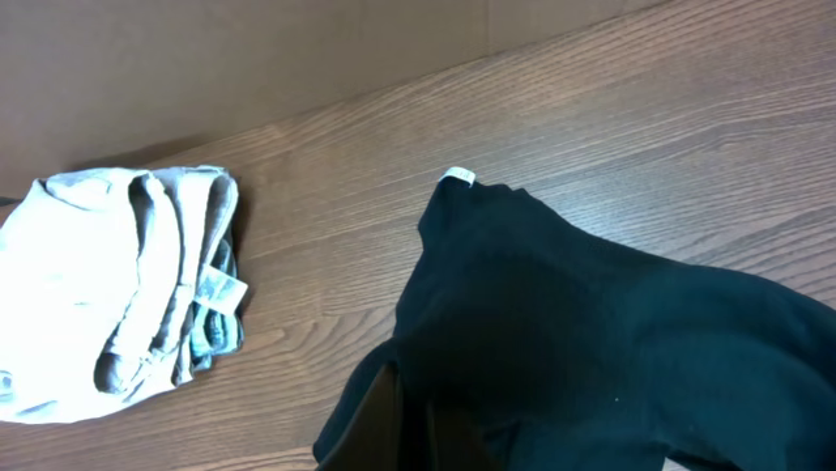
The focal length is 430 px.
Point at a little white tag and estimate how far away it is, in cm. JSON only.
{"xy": [222, 289], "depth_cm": 43.5}
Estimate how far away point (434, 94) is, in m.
0.49
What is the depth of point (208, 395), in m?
0.46
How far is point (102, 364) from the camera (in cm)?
39.1
